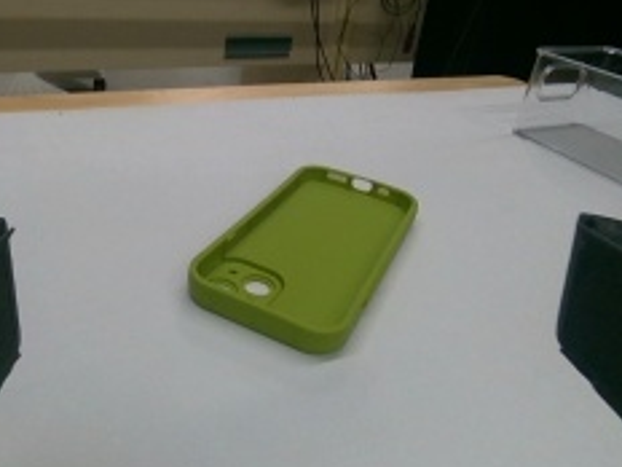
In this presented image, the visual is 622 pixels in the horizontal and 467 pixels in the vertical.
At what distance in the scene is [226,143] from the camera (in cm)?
41.3

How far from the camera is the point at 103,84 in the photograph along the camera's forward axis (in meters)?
1.539

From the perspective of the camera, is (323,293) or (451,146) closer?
(323,293)

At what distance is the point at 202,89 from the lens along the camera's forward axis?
0.560m

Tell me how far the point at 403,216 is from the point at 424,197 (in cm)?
4.4

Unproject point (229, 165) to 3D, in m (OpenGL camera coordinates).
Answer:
(-0.055, 0.046, -0.385)

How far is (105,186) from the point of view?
13.01 inches

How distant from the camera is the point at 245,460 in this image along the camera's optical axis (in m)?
0.193

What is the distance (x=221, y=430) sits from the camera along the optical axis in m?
0.201

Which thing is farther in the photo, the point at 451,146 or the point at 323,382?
the point at 451,146

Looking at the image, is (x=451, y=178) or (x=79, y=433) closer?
(x=79, y=433)

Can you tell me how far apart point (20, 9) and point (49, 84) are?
0.381 meters

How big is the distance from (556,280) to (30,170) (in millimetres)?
303

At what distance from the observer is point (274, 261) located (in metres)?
0.290

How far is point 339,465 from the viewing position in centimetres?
19.9

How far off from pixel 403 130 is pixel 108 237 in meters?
0.289

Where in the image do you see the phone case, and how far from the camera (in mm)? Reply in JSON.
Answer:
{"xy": [304, 253], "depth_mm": 301}

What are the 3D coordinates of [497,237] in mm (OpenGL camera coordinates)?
(107, -2, -358)
